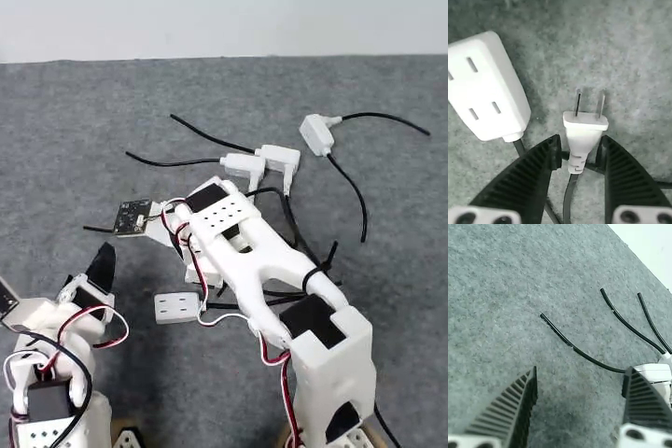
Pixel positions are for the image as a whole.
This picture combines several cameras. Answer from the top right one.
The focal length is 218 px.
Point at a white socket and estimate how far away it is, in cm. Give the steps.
Position in the image: (479, 85)
Edge pixels: (457, 41), (501, 136)
Size in the image = sqrt((501 - 457)^2 + (136 - 41)^2) = 105 px
True size: about 4.9 cm
Depth = focal length * true size / size in the image = 218 * 4.9 / 105 = 10.2 cm
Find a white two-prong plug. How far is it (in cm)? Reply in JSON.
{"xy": [584, 127], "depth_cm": 11.6}
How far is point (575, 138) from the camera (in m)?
0.118
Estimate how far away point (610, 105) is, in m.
0.123
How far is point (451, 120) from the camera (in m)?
0.130
